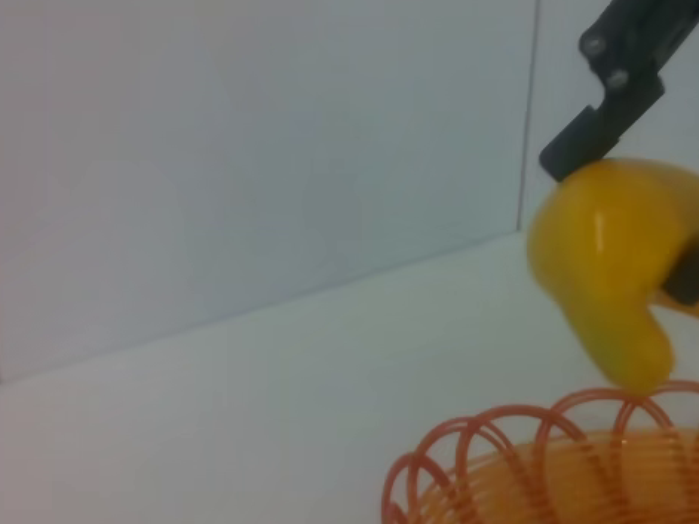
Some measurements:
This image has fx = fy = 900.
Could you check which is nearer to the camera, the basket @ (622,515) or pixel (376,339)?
The basket @ (622,515)
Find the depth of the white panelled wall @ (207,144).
46.6 cm
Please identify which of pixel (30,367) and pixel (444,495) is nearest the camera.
Pixel (444,495)
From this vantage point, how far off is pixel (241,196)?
49.0 cm
